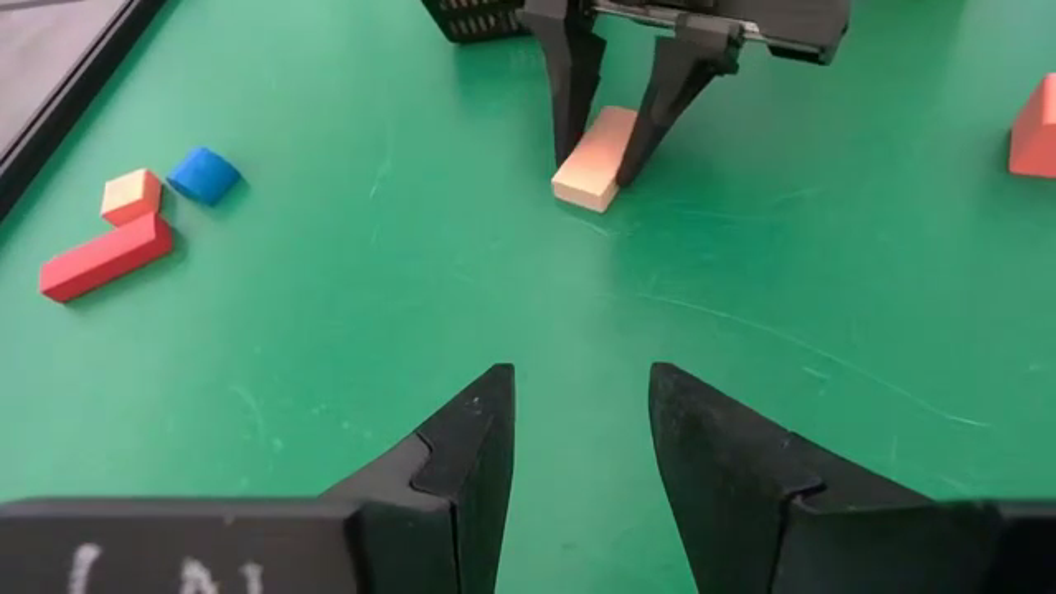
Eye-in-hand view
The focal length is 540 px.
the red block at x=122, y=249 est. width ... 1.0 inches
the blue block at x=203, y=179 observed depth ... 13.2 inches
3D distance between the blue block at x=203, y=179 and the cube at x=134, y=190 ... 2.0 inches
